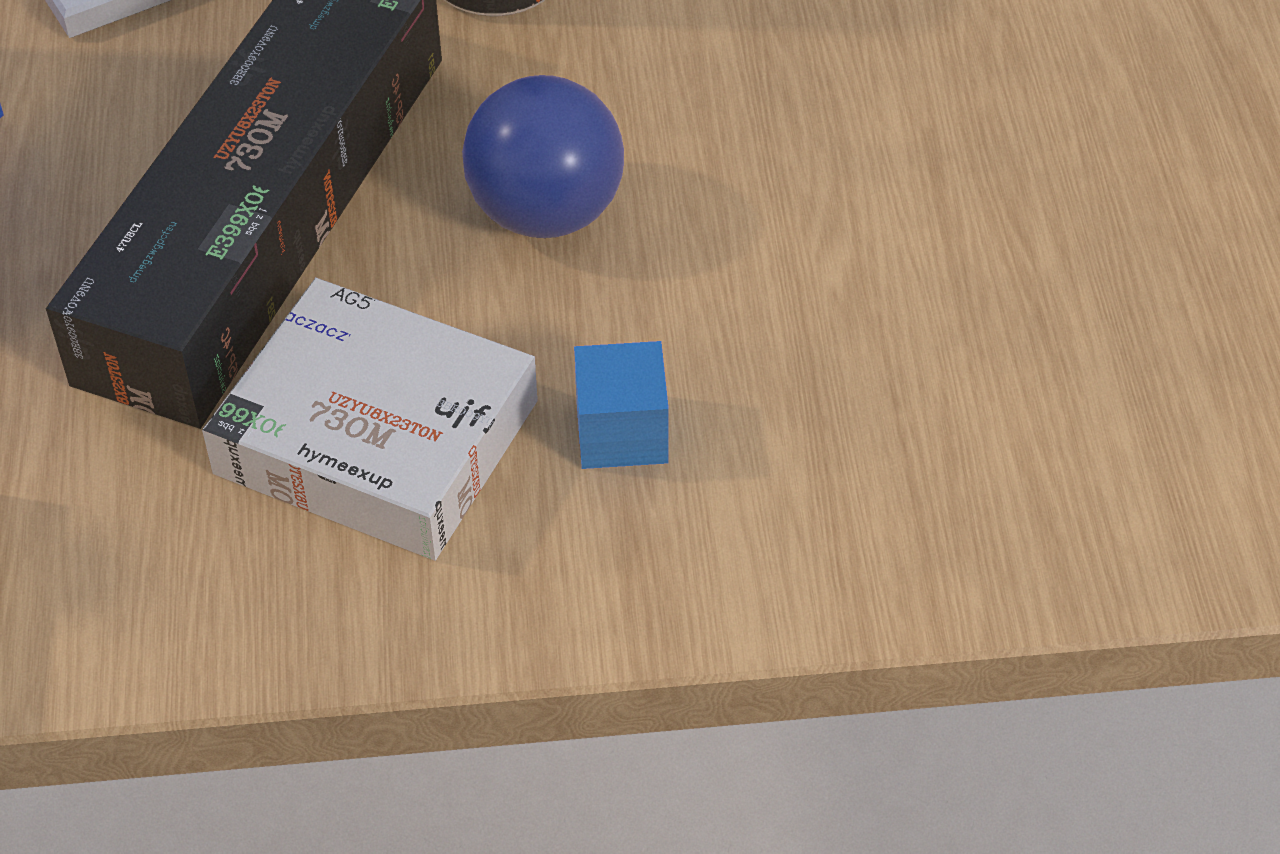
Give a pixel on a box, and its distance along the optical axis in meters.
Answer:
(372,417), 0.771 meters

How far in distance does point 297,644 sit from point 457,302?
14.8 cm

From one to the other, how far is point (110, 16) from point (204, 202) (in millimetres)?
151

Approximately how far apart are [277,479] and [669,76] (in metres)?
0.238

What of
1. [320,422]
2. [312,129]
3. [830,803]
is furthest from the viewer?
[830,803]

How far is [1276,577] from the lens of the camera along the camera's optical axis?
760 millimetres

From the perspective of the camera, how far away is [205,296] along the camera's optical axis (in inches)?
30.79

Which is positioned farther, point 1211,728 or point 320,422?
point 1211,728

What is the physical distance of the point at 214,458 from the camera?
2.559ft

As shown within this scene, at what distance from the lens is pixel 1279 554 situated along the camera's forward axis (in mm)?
766

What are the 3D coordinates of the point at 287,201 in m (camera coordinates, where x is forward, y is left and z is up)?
(0.812, 0.120, 0.077)

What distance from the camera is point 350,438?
766mm

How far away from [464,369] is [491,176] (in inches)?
2.98

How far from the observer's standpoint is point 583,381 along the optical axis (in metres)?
0.775

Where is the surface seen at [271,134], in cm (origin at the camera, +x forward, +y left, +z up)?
(82.8, 12.8, 10.1)

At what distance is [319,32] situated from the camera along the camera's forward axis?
0.860m

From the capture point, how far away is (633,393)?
0.772m

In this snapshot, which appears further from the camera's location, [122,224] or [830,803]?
[830,803]
